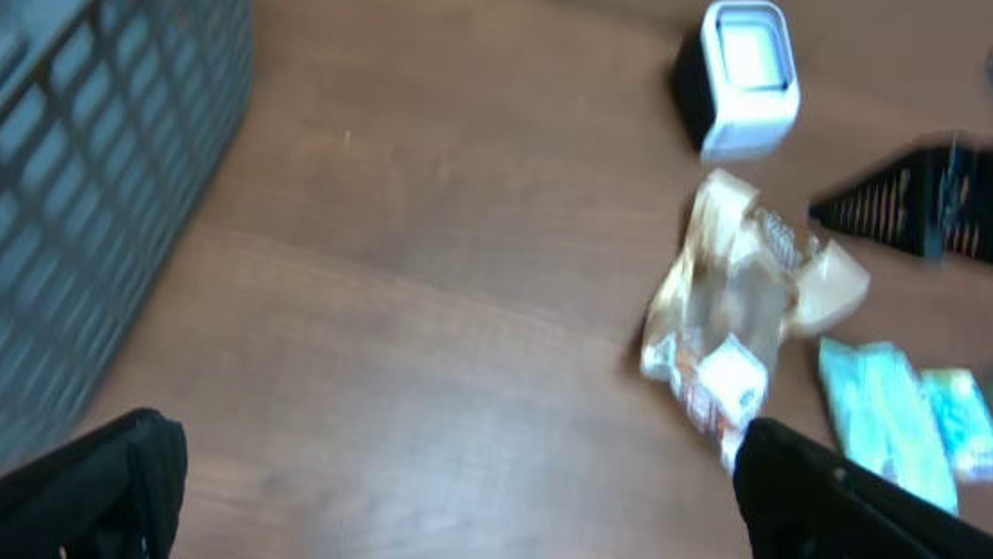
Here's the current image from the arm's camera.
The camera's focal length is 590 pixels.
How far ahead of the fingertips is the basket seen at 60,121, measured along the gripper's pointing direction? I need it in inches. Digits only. 6.4
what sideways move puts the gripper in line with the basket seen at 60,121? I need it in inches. left: 6.4
